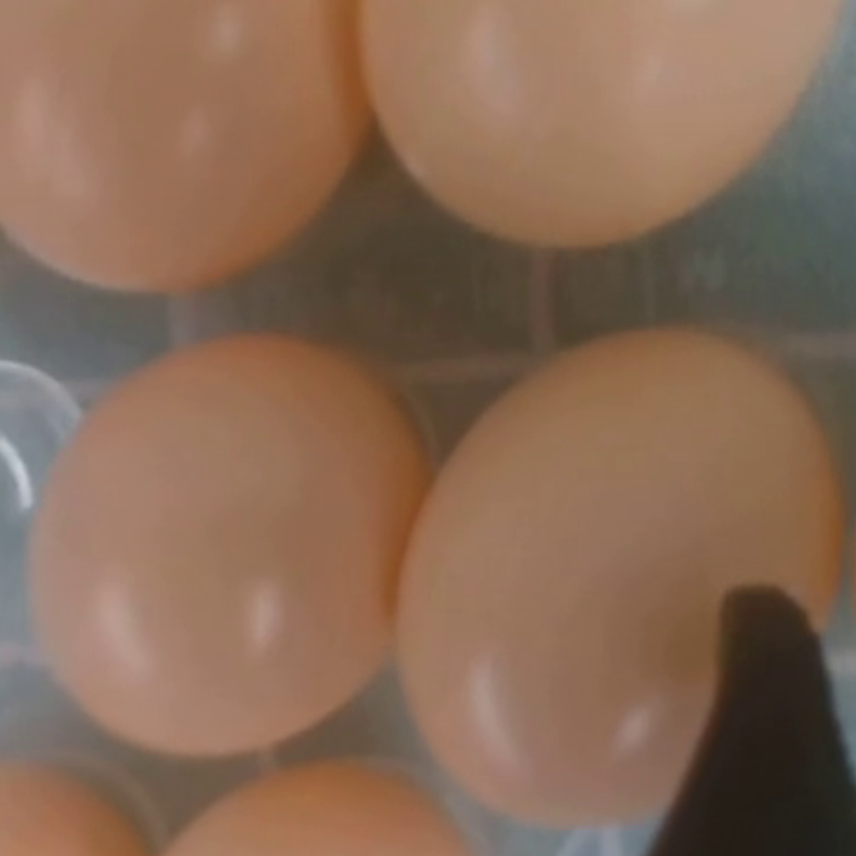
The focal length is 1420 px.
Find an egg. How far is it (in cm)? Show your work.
Position in the image: (602, 17)
Opposite edges: (364, 43), (828, 43)
Apparent size = 828 − 364 = 464 px
Physical size ≈ 4.5 cm
Distance = focal length × physical size ÷ apparent size = 1420 × 4.5 ÷ 464 = 13.8 cm
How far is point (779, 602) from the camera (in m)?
0.112
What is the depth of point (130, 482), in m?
0.152
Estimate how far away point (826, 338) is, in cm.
16.2
